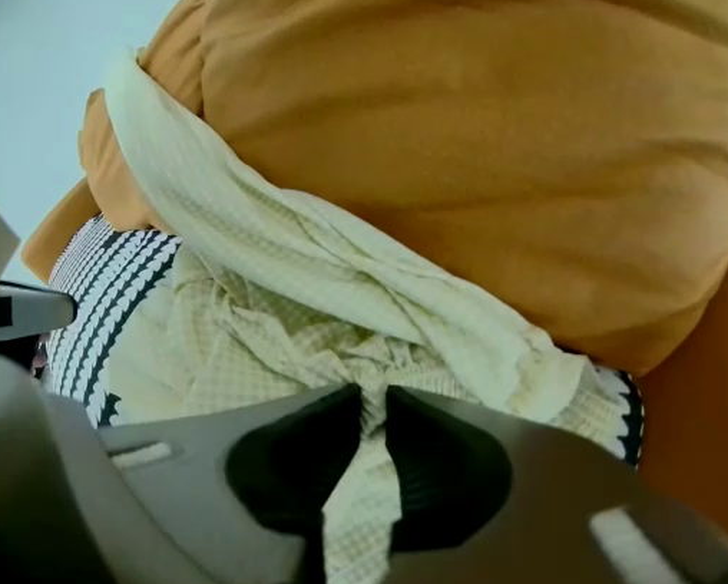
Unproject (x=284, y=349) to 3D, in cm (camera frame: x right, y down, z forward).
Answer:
(-4.6, 3.3, 12.1)

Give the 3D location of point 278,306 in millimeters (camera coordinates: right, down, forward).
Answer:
(-53, 9, 131)

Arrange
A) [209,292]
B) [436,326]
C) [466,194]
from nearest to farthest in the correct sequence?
[466,194] < [436,326] < [209,292]

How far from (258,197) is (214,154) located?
61 millimetres

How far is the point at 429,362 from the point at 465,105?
0.411 feet

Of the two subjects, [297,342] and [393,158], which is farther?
[297,342]

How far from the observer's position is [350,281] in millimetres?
119

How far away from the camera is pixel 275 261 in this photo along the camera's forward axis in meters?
0.123

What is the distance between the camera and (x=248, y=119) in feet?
0.382

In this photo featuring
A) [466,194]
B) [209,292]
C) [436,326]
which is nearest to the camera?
[466,194]

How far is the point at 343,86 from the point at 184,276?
162 millimetres

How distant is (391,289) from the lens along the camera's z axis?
4.54 inches

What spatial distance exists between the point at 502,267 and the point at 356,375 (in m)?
0.097

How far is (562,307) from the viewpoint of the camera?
0.306ft

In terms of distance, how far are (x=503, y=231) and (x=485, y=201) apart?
0.058ft

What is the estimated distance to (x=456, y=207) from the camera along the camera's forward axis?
0.096 meters

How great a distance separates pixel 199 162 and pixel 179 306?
4.21 inches

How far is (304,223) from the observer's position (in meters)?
0.121

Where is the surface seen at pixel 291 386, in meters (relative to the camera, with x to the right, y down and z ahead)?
(-0.041, 0.054, 0.116)

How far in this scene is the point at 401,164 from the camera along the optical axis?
96 mm

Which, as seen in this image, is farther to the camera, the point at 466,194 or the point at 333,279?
the point at 333,279

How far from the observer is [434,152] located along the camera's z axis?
85 mm

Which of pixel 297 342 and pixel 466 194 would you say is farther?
pixel 297 342
